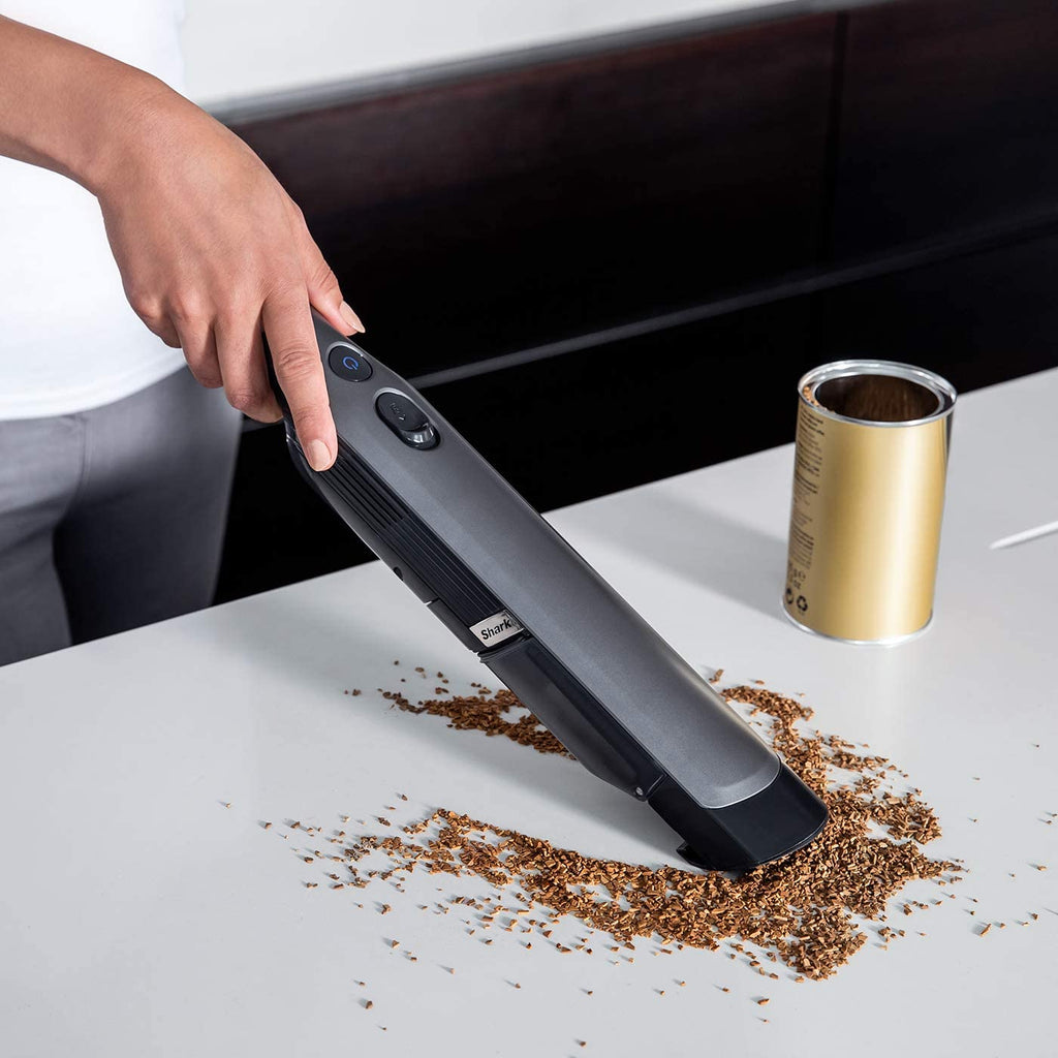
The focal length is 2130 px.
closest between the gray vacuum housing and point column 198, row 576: the gray vacuum housing
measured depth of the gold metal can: 1008 mm
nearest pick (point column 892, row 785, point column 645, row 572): point column 892, row 785
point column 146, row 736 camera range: 983 mm
